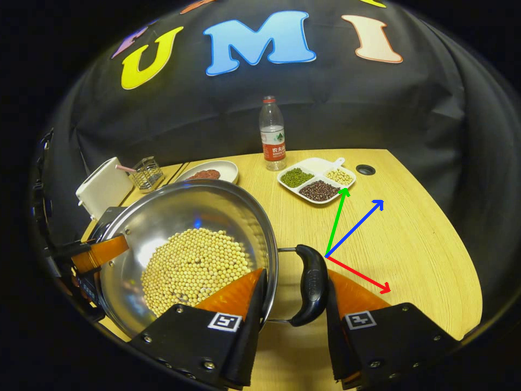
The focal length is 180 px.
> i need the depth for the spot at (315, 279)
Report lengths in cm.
roughly 9.9 cm
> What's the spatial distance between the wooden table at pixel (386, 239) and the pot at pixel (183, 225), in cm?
roughly 32.7 cm
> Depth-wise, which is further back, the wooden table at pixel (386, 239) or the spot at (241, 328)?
the wooden table at pixel (386, 239)
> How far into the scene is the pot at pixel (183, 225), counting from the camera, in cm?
roughly 24.8 cm
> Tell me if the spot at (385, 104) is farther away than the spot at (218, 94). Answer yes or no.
no
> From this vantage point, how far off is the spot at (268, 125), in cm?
roughly 39.0 cm
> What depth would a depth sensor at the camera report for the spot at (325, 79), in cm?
roughly 36.9 cm
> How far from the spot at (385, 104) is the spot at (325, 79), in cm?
roughly 19.9 cm
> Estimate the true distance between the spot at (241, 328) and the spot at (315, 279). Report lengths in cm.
roughly 6.3 cm
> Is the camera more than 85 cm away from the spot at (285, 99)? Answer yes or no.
no
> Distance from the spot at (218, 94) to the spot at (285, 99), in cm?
roughly 21.5 cm
